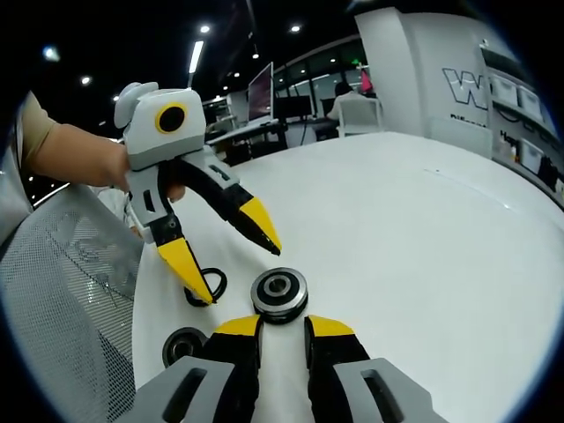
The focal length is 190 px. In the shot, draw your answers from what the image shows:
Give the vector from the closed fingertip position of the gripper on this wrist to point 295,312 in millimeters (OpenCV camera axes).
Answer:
(4, 0, -5)

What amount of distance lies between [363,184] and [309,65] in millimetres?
4029

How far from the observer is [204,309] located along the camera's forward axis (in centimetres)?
14.1

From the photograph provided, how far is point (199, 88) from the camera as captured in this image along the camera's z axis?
3.170 metres

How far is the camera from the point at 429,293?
11.1 cm

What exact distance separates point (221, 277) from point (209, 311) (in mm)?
38

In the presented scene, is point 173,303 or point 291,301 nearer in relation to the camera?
point 291,301

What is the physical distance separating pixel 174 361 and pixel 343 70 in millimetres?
3874

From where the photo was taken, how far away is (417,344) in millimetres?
83

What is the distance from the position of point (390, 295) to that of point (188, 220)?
31.1 centimetres

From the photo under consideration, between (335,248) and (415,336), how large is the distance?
11.4 centimetres

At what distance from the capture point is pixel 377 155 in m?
0.448

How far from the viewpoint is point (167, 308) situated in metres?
0.143

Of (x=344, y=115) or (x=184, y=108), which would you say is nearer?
(x=184, y=108)

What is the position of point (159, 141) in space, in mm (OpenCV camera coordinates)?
(-101, -67, 115)

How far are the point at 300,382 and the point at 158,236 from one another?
13.2cm

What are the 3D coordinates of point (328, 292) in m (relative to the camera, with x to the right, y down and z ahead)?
(0.035, 0.055, 0.140)

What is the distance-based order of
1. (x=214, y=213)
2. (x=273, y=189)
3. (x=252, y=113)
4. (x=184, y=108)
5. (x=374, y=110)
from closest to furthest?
(x=184, y=108)
(x=214, y=213)
(x=273, y=189)
(x=252, y=113)
(x=374, y=110)

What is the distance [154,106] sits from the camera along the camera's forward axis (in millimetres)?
95

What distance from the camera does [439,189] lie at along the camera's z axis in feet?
0.803

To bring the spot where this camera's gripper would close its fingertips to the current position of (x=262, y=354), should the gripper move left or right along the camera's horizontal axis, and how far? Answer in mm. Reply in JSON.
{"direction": "left", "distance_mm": 19}

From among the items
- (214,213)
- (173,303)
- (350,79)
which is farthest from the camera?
(350,79)

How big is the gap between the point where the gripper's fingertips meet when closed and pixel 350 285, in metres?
0.054

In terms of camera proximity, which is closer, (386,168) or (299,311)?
(299,311)

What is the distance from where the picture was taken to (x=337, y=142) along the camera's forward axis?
0.646 m

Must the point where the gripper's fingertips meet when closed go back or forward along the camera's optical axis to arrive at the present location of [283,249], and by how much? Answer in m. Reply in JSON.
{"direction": "forward", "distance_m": 0.068}

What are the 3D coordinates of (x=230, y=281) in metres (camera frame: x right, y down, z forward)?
(-0.051, 0.055, 0.166)
